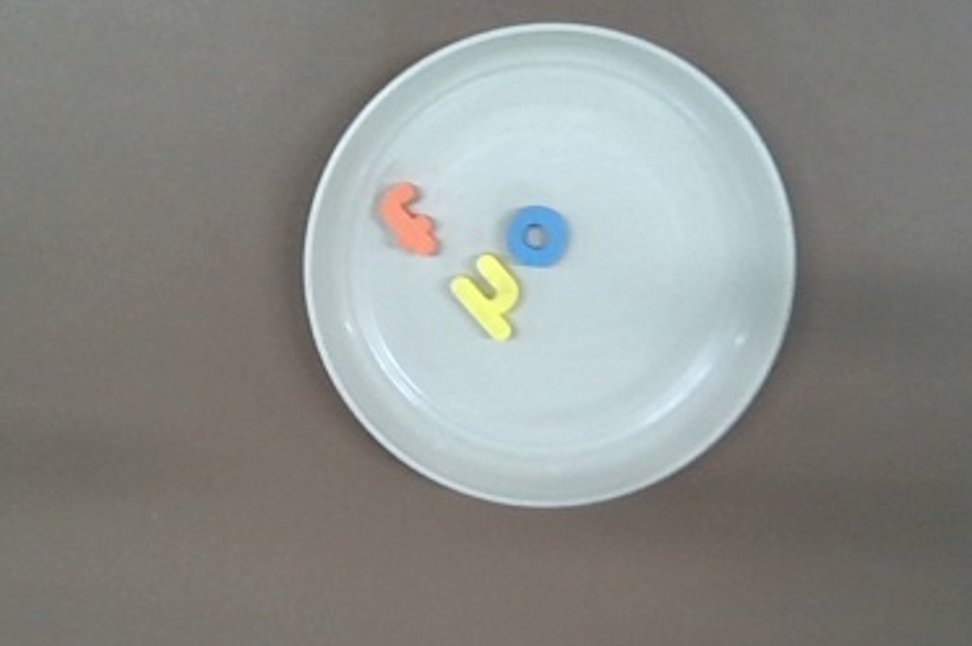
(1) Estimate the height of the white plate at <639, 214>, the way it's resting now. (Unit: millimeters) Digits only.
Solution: 20
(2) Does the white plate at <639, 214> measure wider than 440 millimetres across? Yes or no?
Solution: No.
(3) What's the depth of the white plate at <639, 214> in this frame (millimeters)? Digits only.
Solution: 420
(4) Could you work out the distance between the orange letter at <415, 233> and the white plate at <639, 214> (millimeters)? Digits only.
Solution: 93
